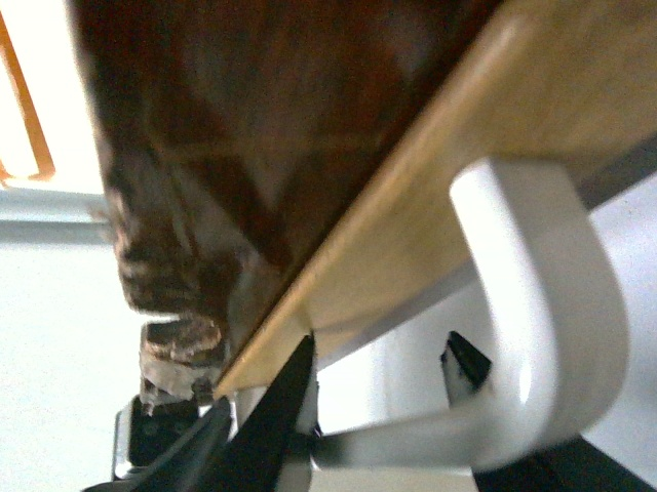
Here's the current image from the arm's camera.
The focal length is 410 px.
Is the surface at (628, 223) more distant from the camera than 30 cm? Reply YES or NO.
NO
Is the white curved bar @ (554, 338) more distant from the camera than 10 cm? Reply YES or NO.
NO
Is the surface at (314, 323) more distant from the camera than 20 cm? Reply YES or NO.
NO
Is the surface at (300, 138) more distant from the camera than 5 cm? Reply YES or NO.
YES
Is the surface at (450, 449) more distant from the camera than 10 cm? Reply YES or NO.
NO
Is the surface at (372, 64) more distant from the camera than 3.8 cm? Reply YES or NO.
YES
